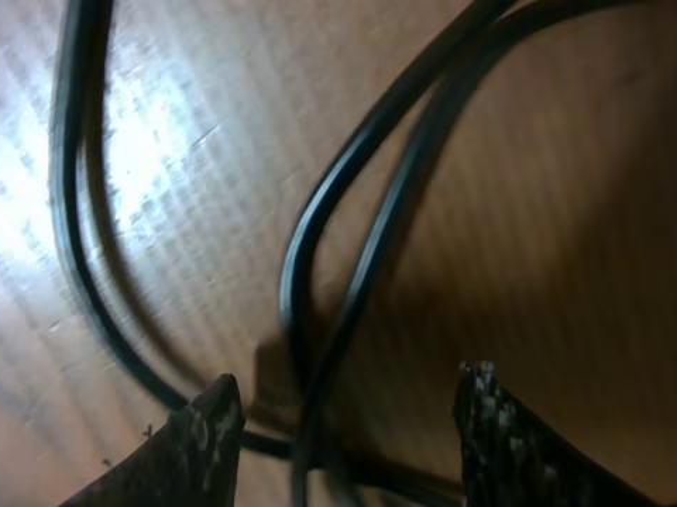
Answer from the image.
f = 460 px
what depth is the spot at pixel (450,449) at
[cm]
11.0 cm

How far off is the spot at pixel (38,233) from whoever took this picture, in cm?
9.5 cm

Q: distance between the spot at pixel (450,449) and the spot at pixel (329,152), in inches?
3.0 in

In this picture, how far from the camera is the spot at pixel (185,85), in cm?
8.4 cm

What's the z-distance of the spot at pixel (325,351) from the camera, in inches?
4.0 in

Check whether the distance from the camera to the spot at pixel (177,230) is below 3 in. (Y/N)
N

